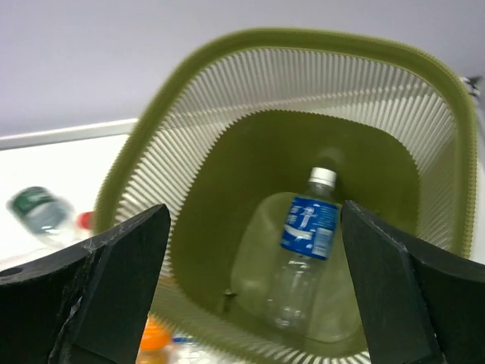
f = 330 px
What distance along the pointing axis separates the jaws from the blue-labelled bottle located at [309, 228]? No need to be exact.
The blue-labelled bottle located at [309, 228]: 12 centimeters.
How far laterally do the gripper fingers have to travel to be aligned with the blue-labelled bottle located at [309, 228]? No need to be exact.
Roughly 6 centimeters to the right for the blue-labelled bottle located at [309, 228].
